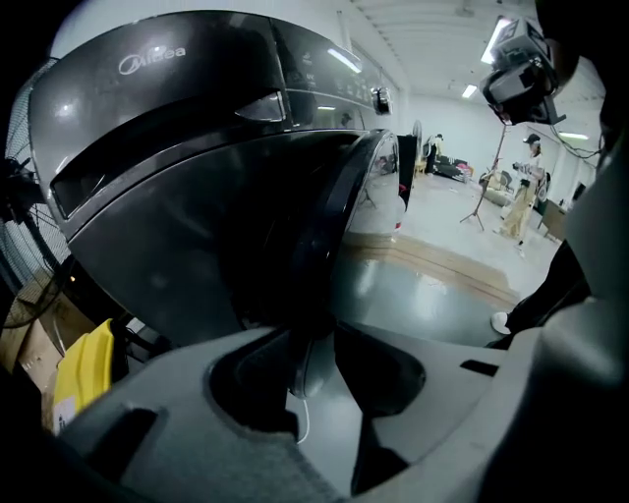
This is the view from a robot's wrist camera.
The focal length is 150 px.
Does the point at [435, 218] fall at a range of less than 3 m from the camera?
Answer: Yep
Does the point at [421, 253] fall at a range of less than 1.9 m from the camera?
Answer: Yep
Does the point at [431, 164] fall at a range of less than 8 m from the camera?
Answer: Yep
Does the point at [415, 278] fall at a range of less than 0.89 m from the camera?
Answer: Yep
Does the point at [192, 259] fall at a range of less than 0.05 m from the camera?
Answer: Nope
Does the point at [210, 259] fall at a range of less than 0.21 m from the camera?
Answer: Yep
what depth is the point at [420, 222] at
Answer: 1.68 m
I'm wondering how far the point at [421, 253] is from the point at [192, 259].
Answer: 1.66 m
